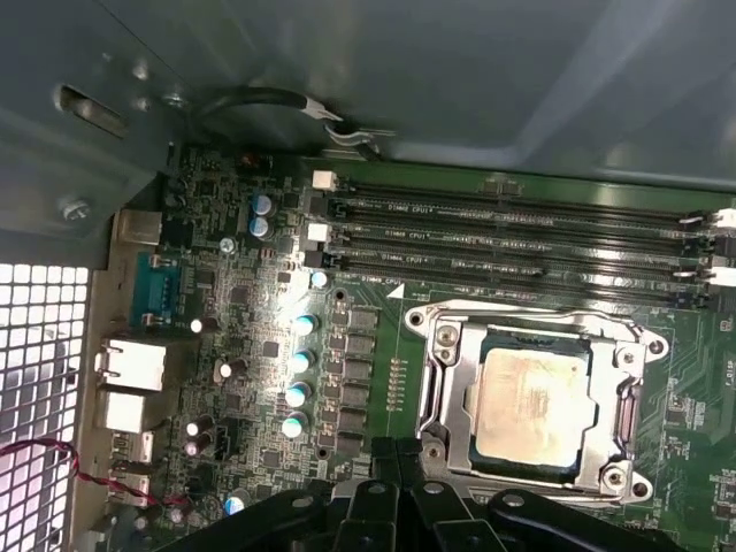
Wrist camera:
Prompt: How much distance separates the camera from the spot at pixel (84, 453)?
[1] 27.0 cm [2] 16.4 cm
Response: 2

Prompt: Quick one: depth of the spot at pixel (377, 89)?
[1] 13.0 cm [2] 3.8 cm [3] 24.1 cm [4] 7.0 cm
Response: 1

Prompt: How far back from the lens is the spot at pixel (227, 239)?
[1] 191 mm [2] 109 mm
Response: 1

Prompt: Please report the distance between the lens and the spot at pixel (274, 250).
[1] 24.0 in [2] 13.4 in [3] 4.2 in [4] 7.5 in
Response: 4

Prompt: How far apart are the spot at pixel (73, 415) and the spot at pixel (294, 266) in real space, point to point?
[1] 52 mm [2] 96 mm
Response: 2

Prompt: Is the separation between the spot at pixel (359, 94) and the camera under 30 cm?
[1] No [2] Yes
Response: 2

